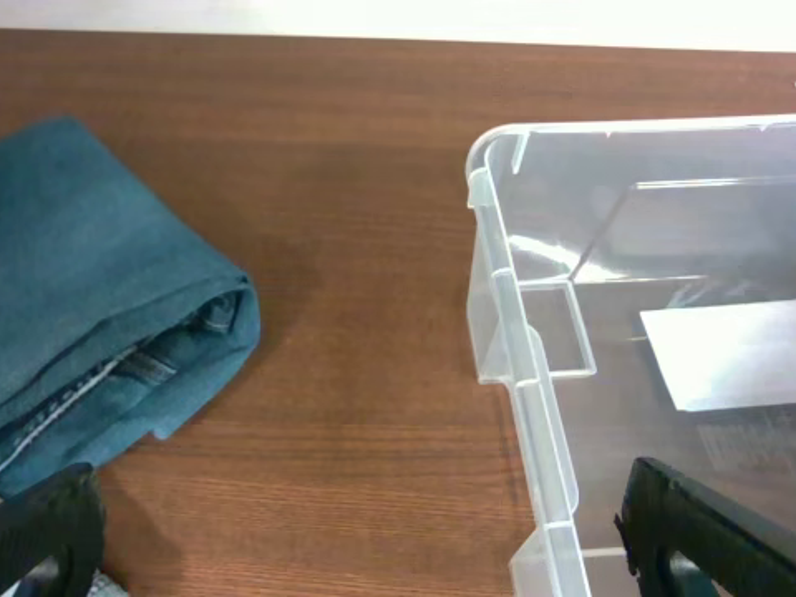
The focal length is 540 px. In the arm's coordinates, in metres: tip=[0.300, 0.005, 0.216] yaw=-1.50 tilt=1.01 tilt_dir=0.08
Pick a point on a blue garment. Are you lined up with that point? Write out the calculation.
Blue garment: pixel (58, 315)
Spot straight below the gripper: (369, 583)
Gap right in the image ≈ -0.176 m
Gap up in the image ≈ 0.129 m
Image right, in the arm's axes = (cos(yaw), sin(yaw)) = (cos(-1.50), sin(-1.50)) = (0.071, -0.997)
Image up, in the arm's axes = (-sin(yaw), cos(yaw)) = (0.997, 0.071)
Move = gap right * image right + gap up * image up = -0.176 * (0.071, -0.997) + 0.129 * (0.997, 0.071) = (0.116, 0.185) m
Target = tip + move = (0.300, 0.005) + (0.116, 0.185) = (0.416, 0.190) m
Length of the move = sqrt(0.116^2 + 0.185^2) = 0.218 m
Lined up (within 0.02 m)? 0.218 >= 0.02, so no
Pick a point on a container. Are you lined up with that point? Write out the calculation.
Container: pixel (682, 304)
Spot straight below the gripper: (369, 583)
Gap right in the image ≈ 0.216 m
Gap up in the image ≈ 0.172 m
Image right, in the arm's axes = (cos(yaw), sin(yaw)) = (cos(-1.50), sin(-1.50)) = (0.071, -0.997)
Image up, in the arm's axes = (-sin(yaw), cos(yaw)) = (0.997, 0.071)
Move = gap right * image right + gap up * image up = 0.216 * (0.071, -0.997) + 0.172 * (0.997, 0.071) = (0.187, -0.203) m
Target = tip + move = (0.300, 0.005) + (0.187, -0.203) = (0.487, -0.198) m
Length of the move = sqrt(0.187^2 + (-0.203)^2) = 0.276 m
Lined up (within 0.02 m)? 0.276 >= 0.02, so no
